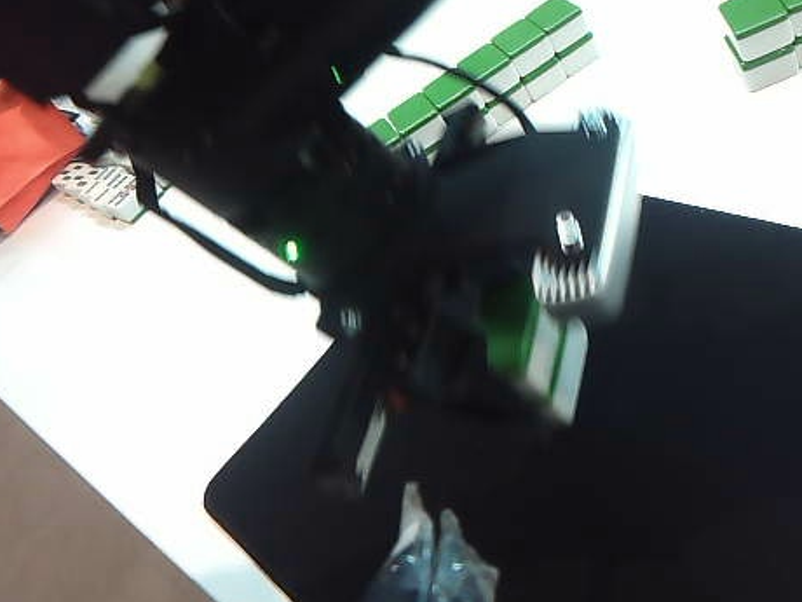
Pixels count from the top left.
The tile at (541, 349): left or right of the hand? Right, I think.
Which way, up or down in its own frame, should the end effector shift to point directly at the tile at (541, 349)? Shift down.
